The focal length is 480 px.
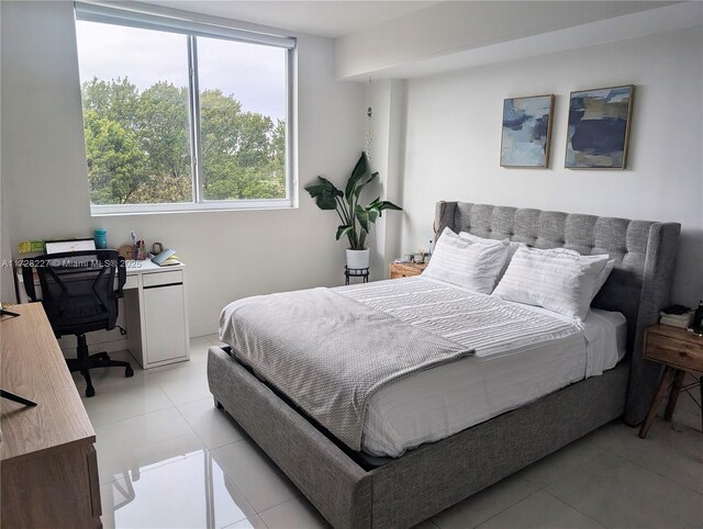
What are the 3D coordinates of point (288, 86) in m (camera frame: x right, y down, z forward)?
(-0.60, -1.70, 4.62)

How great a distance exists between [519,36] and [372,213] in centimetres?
206

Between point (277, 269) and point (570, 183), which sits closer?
point (570, 183)

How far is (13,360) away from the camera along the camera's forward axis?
5.43 feet

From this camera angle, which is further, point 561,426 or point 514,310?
point 514,310

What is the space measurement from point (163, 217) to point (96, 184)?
1.79 feet

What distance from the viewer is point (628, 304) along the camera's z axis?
117 inches

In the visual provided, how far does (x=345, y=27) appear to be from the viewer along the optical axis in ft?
13.9

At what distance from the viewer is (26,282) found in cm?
308

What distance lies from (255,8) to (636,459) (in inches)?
156

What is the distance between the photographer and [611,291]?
3057 millimetres

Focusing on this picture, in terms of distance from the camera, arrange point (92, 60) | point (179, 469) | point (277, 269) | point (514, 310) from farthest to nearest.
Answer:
point (277, 269) > point (92, 60) > point (514, 310) > point (179, 469)

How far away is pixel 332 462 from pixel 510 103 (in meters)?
2.99

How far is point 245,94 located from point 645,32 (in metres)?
3.12

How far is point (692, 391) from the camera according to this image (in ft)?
9.80

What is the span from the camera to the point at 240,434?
109 inches

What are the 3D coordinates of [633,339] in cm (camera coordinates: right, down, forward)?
(172, 46, 296)

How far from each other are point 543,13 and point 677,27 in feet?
2.42

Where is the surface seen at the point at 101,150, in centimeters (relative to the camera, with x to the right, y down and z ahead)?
(-195, -89, 378)

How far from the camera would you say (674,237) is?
2.76 meters

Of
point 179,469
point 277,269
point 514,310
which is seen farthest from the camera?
point 277,269

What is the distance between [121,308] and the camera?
3934 millimetres
